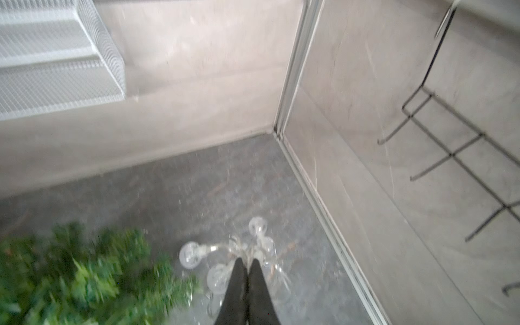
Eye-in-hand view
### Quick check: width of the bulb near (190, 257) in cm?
5.1

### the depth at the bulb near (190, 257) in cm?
46.0

